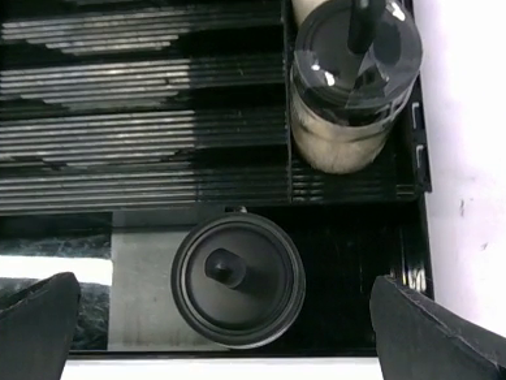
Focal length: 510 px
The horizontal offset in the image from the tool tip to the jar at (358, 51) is 5.9 cm right.
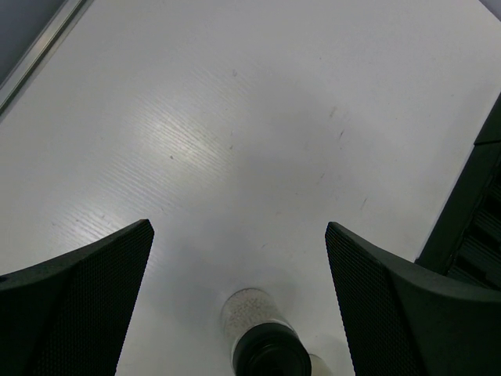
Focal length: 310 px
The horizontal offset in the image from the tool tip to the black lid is 2.3 cm right.
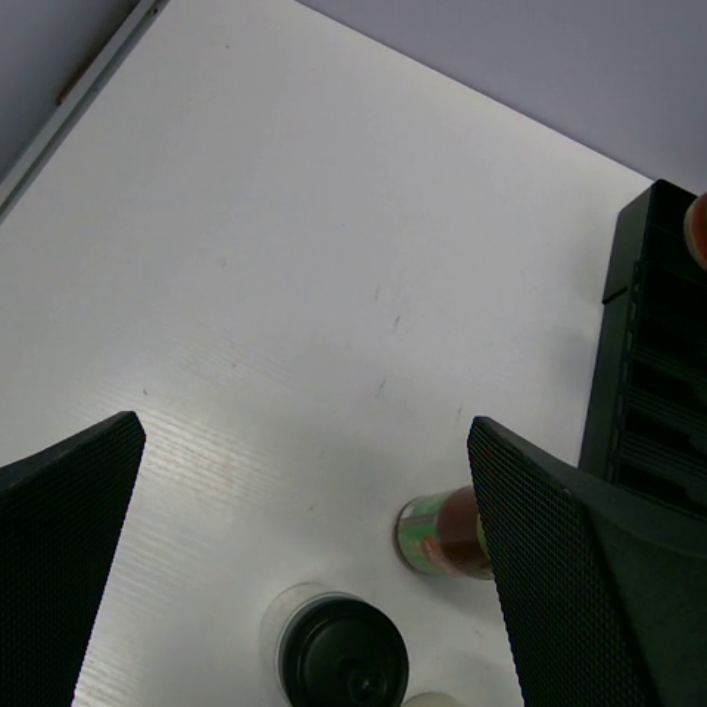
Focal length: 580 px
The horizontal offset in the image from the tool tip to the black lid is 1.6 cm right.
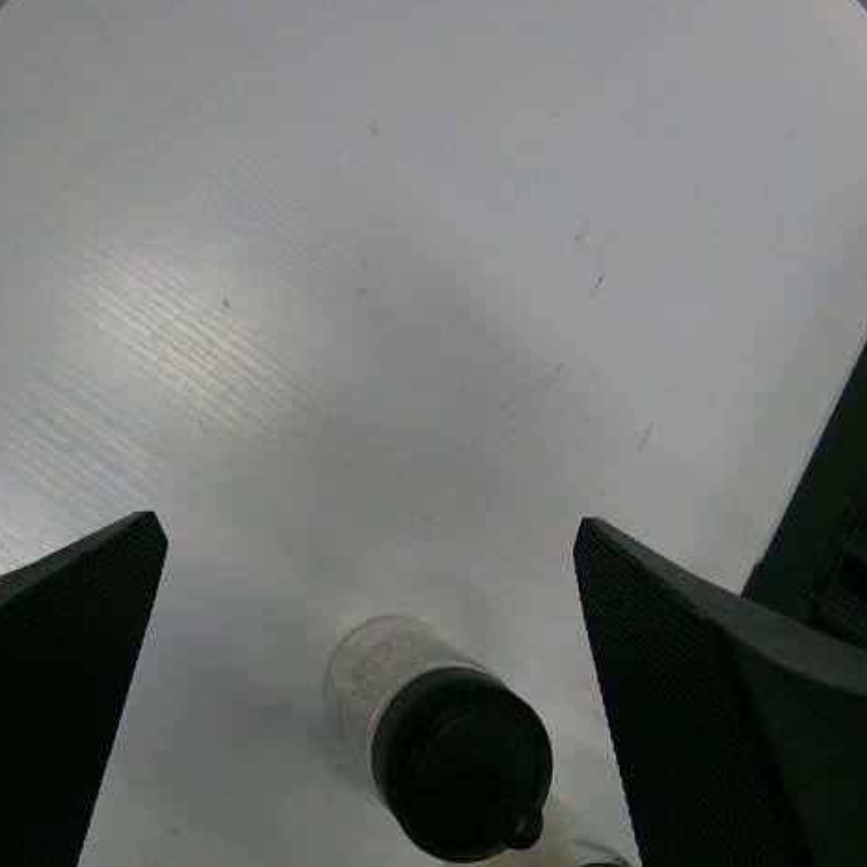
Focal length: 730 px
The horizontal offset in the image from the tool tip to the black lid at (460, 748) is 2.9 cm right.
